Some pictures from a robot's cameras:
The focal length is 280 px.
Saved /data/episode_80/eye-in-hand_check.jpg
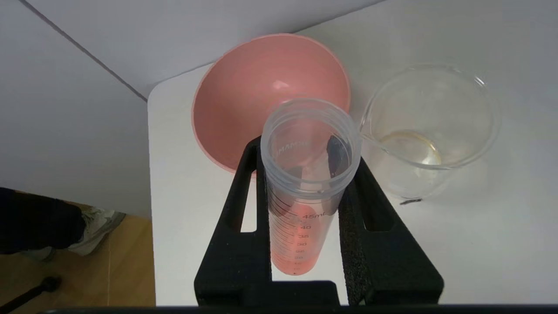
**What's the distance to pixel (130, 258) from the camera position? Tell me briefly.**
Pixel (130, 258) has a depth from the camera of 1.160 m.

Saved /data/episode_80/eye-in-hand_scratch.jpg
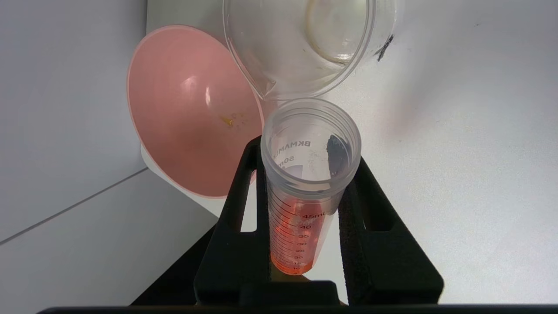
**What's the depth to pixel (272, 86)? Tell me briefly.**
Pixel (272, 86) lies at roughly 0.170 m from the camera.

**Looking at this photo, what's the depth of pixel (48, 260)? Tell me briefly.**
Pixel (48, 260) is at a depth of 0.355 m.

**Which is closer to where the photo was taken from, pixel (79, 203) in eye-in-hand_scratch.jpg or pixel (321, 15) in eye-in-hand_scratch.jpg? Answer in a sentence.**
Measured from the camera, the closer of pixel (79, 203) in eye-in-hand_scratch.jpg and pixel (321, 15) in eye-in-hand_scratch.jpg is pixel (321, 15) in eye-in-hand_scratch.jpg.

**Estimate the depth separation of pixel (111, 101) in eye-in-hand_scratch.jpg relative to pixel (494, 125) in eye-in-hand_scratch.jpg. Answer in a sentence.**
The depth gap between pixel (494, 125) in eye-in-hand_scratch.jpg and the farther pixel (111, 101) in eye-in-hand_scratch.jpg is 0.120 m.

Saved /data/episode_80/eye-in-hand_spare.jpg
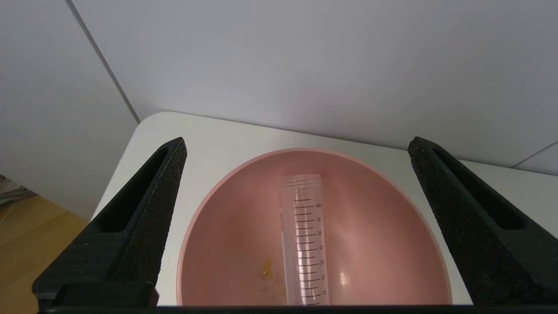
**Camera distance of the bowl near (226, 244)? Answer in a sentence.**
Judging by eye, the bowl near (226, 244) is 0.199 m from the camera.

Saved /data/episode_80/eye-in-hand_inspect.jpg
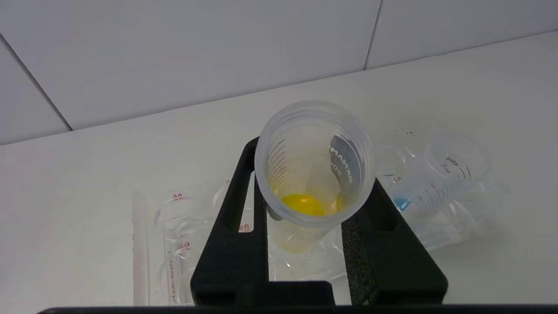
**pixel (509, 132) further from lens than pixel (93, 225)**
Yes.

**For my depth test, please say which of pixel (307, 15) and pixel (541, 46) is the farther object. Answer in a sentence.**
Between pixel (307, 15) and pixel (541, 46), the object deeper in the scene is pixel (541, 46).

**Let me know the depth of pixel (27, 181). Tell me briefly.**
The z-distance from the camera to pixel (27, 181) is 0.287 m.

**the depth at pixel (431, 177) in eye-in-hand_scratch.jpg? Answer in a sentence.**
Relative to the camera, pixel (431, 177) in eye-in-hand_scratch.jpg sits at a depth of 0.242 m.

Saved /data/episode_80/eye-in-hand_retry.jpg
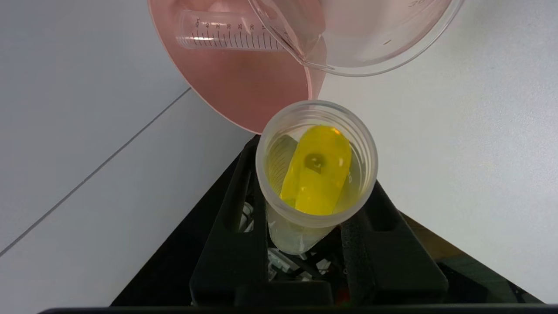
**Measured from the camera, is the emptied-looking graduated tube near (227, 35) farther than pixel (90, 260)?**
No.

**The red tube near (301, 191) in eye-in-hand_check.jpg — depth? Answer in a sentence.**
The depth at the red tube near (301, 191) in eye-in-hand_check.jpg is 0.092 m.

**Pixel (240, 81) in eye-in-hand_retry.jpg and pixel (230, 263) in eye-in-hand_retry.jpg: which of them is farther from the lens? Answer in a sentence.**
Of pixel (240, 81) in eye-in-hand_retry.jpg and pixel (230, 263) in eye-in-hand_retry.jpg, the more distant from the viewpoint is pixel (240, 81) in eye-in-hand_retry.jpg.

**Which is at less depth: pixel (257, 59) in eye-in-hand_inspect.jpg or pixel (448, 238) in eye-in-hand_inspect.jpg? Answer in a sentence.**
Comparing how far pixel (257, 59) in eye-in-hand_inspect.jpg and pixel (448, 238) in eye-in-hand_inspect.jpg are from the camera, the nearer is pixel (448, 238) in eye-in-hand_inspect.jpg.

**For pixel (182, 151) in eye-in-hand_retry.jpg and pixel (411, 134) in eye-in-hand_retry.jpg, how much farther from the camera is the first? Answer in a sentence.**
The depth gap between pixel (411, 134) in eye-in-hand_retry.jpg and the farther pixel (182, 151) in eye-in-hand_retry.jpg is 0.254 m.

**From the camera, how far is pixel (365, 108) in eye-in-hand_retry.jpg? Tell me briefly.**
The depth of pixel (365, 108) in eye-in-hand_retry.jpg is 0.273 m.

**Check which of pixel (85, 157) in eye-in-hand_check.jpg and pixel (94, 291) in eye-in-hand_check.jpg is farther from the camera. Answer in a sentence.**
Of pixel (85, 157) in eye-in-hand_check.jpg and pixel (94, 291) in eye-in-hand_check.jpg, the one sitting further away is pixel (94, 291) in eye-in-hand_check.jpg.

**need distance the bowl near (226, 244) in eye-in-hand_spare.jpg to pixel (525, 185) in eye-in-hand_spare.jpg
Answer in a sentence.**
The Euclidean distance from the bowl near (226, 244) in eye-in-hand_spare.jpg to pixel (525, 185) in eye-in-hand_spare.jpg measures 0.293 m.

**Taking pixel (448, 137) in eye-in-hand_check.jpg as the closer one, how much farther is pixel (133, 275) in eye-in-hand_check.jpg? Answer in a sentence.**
Taking pixel (448, 137) in eye-in-hand_check.jpg as the reference, pixel (133, 275) in eye-in-hand_check.jpg is farther away by 0.850 m.

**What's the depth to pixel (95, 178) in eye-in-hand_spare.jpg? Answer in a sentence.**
Along the camera's viewing axis, pixel (95, 178) in eye-in-hand_spare.jpg is 0.516 m out.

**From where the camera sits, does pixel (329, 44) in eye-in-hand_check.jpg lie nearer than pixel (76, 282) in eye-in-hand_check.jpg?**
Yes.

